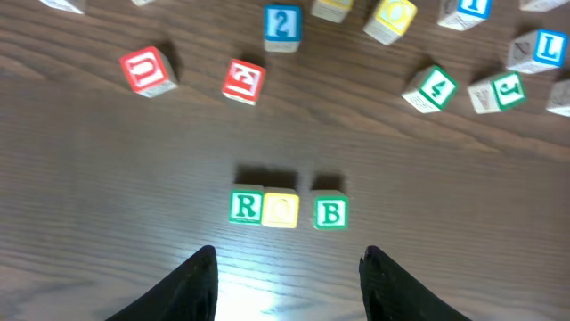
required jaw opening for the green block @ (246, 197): 3cm.
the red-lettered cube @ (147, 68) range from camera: 24cm.
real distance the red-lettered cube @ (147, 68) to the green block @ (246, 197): 13cm.
